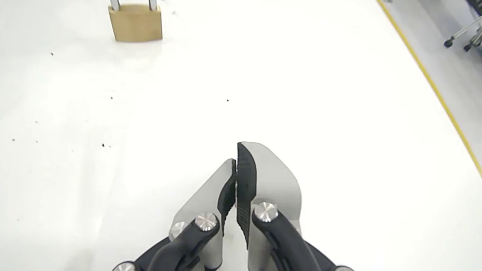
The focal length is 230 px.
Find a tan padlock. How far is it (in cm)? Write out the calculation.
Location: (134, 23)
Edge pixels: (108, 9), (156, 2)
Apparent span = √((156 - 108)² + (9 - 2)²) = 49 px
Physical span ≈ 4.5 cm
Distance = focal length · physical span / apparent span = 230 · 4.5 / 49 = 21.1 cm
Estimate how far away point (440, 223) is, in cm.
22.0
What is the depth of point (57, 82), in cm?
19.5
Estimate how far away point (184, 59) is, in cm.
23.2
